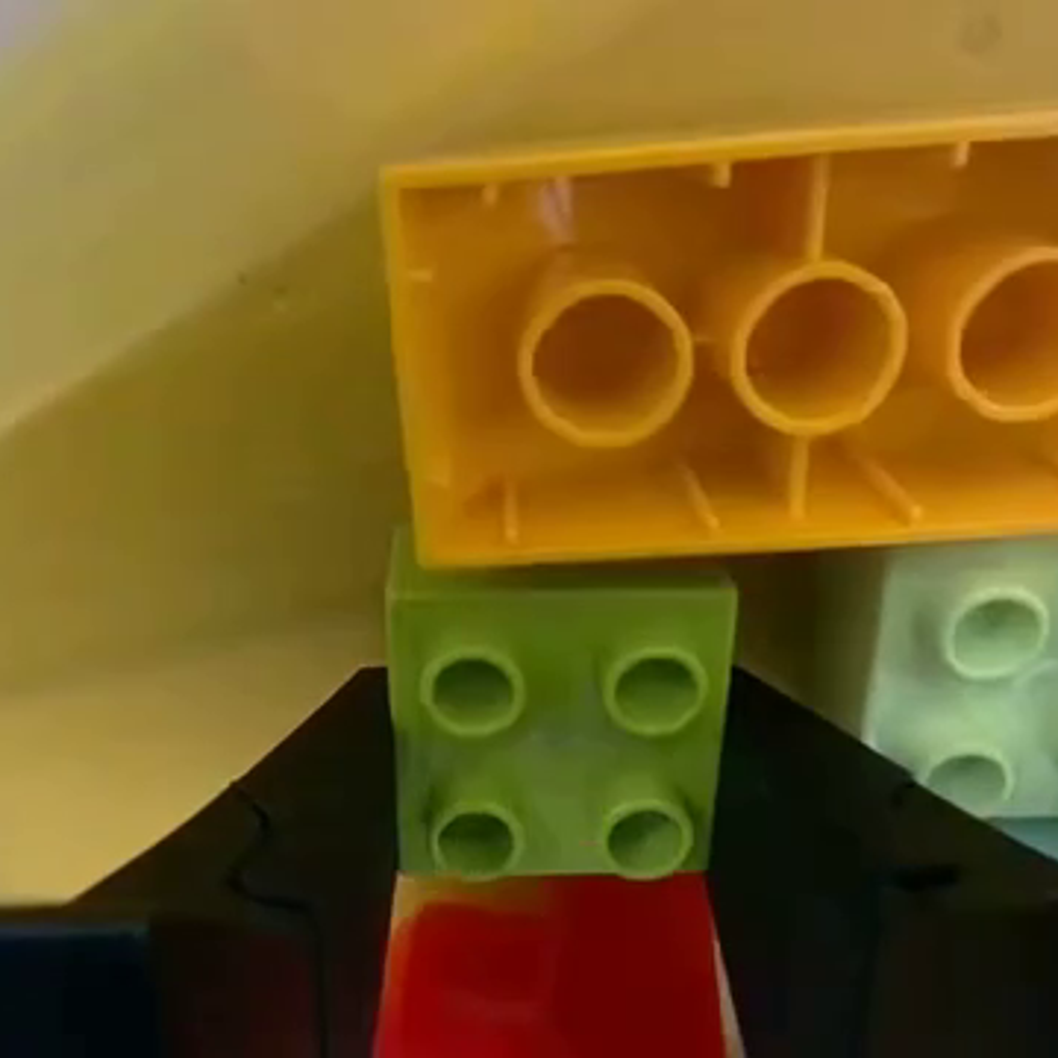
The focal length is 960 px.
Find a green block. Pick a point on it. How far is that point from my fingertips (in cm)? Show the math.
Where the fingertips would meet: pixel (534, 705), depth: about 11.0 cm
Green block: pixel (559, 662), depth: about 8.2 cm
Forward = object depth - fingertip depth = 8.2 - 11.0 = -2.8 cm
Right of the fingertips: about 0.0 cm
Down from the fingertips: about -0.8 cm
Total distance = sqrt(forward^2 + right^2 + down^2) = sqrt((-2.8)^2 + 0.0^2 + (-0.8)^2) = 2.9 cm
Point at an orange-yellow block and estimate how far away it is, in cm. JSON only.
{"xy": [891, 333], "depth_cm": 6.7}
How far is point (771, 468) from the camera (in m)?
0.075
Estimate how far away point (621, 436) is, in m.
0.070
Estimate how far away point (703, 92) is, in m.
0.083
